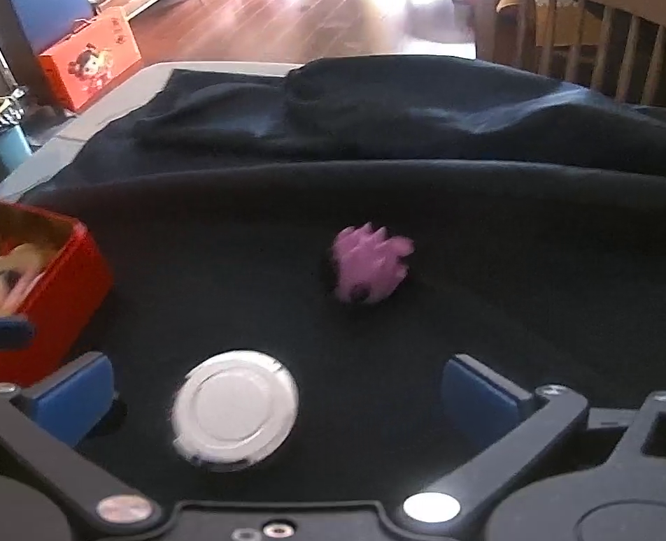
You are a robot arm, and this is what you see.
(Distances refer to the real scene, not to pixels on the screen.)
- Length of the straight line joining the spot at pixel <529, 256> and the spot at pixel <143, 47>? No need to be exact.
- 275 cm.
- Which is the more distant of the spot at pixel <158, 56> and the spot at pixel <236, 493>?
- The spot at pixel <158, 56>.
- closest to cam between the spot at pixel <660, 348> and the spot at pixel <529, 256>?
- The spot at pixel <660, 348>.
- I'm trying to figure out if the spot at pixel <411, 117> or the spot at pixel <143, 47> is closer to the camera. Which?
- The spot at pixel <411, 117>.
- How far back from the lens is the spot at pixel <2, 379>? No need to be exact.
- 30 cm.
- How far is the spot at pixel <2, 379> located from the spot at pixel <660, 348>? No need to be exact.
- 43 cm.
